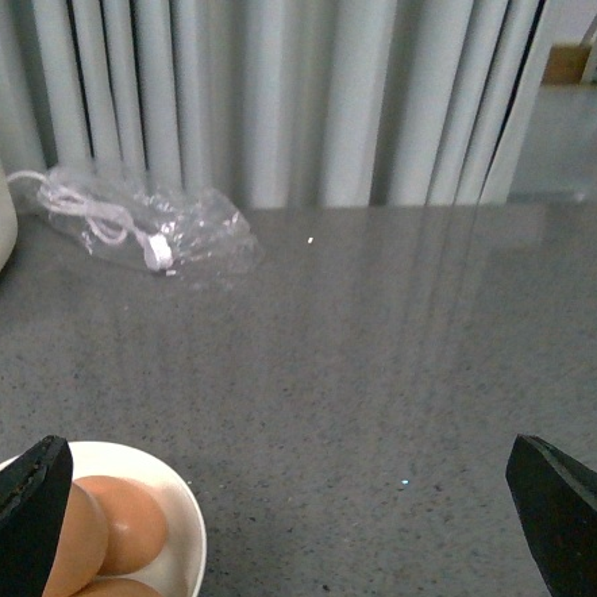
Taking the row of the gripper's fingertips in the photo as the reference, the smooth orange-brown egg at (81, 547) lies below it.
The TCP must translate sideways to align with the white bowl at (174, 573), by 3.6 centimetres to the left.
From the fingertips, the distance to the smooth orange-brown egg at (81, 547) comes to 12.9 centimetres.
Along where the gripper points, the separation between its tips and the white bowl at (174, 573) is 7.4 centimetres.
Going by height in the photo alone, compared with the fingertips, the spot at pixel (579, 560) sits lower.
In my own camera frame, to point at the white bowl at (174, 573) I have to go down.
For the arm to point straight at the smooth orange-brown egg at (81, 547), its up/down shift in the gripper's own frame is 9.7 centimetres down.
